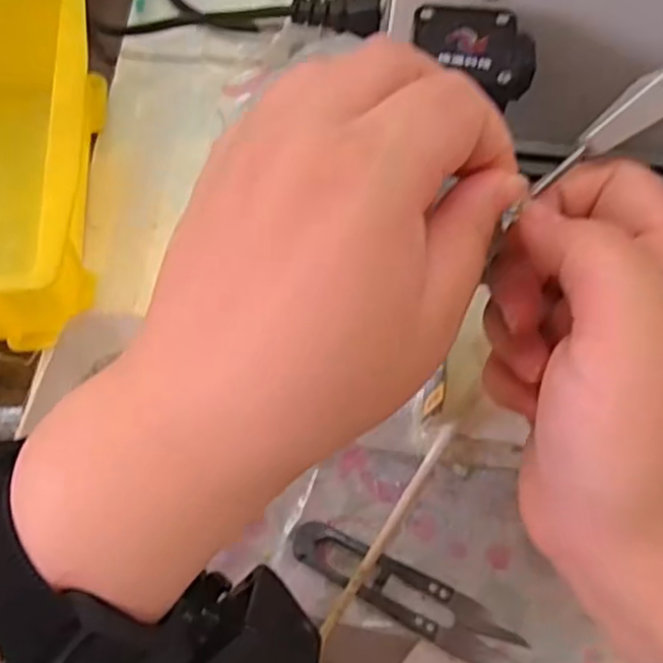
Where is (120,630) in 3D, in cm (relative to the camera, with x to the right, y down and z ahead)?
(-5.4, 7.6, 17.8)

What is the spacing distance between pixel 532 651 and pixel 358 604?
7.3cm

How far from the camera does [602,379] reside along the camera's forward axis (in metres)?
0.171

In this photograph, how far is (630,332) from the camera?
17.1 cm

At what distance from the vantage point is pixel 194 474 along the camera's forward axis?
16.7 centimetres

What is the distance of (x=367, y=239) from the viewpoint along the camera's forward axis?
16.2cm

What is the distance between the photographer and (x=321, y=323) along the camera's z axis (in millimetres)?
164

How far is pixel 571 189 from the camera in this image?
0.207 m

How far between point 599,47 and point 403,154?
19.7 centimetres

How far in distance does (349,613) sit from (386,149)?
0.692 feet

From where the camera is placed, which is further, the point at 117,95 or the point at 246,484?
the point at 117,95

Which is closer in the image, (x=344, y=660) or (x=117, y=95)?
(x=344, y=660)

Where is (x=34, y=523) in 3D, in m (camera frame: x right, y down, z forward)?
(-0.074, 0.047, 0.171)

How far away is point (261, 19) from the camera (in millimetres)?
419

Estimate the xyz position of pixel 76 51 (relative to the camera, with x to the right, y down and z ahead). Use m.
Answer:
(-0.121, -0.133, 0.328)

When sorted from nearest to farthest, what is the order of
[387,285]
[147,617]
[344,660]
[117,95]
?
[387,285]
[147,617]
[344,660]
[117,95]

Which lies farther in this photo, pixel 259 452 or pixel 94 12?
pixel 94 12

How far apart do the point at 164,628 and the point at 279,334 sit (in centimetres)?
9.3

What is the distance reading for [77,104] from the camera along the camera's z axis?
0.315 metres

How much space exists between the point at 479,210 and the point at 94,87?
29.4cm

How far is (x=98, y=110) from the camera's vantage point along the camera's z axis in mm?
401

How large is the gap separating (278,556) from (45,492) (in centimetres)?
15.4

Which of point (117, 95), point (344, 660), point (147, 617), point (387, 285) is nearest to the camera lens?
point (387, 285)
